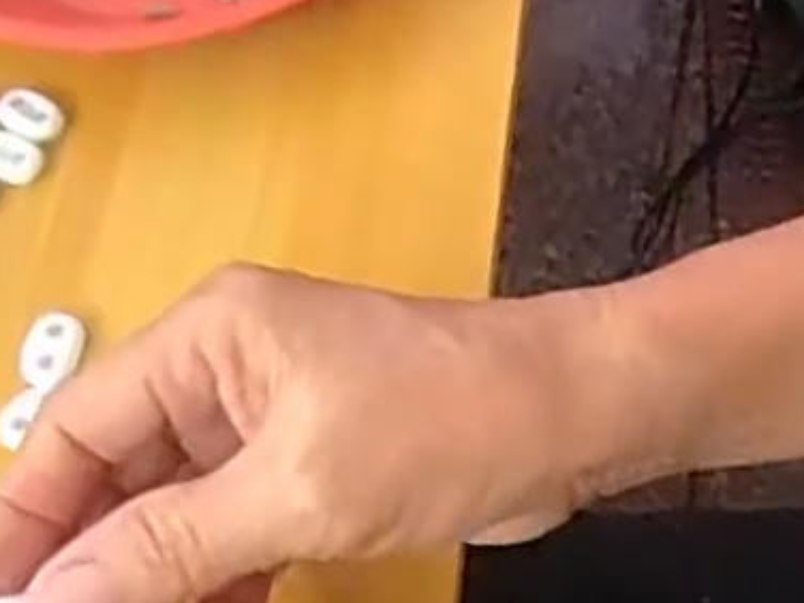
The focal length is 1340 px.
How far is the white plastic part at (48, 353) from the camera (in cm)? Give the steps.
Edge pixels: (50, 311), (50, 392)
Real span ≈ 2.3 cm
Span in the image = 392 - 311 = 81 px
Depth = focal length · real span / span in the image = 1340 · 2.3 / 81 = 38.0 cm
